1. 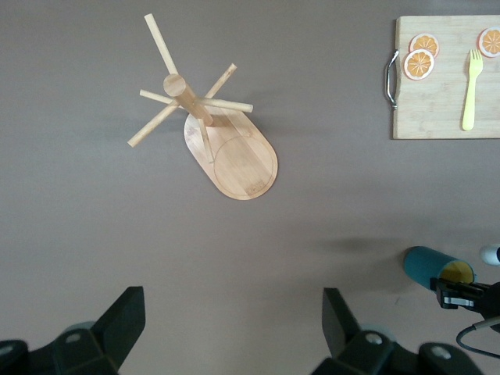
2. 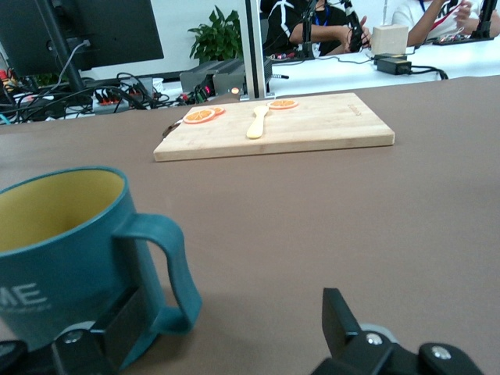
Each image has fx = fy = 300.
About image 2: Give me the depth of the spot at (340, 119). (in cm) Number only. 46.5
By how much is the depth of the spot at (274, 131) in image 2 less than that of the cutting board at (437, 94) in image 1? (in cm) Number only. 15.8
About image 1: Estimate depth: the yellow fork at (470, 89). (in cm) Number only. 60.1
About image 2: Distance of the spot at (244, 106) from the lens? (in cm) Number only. 58.8
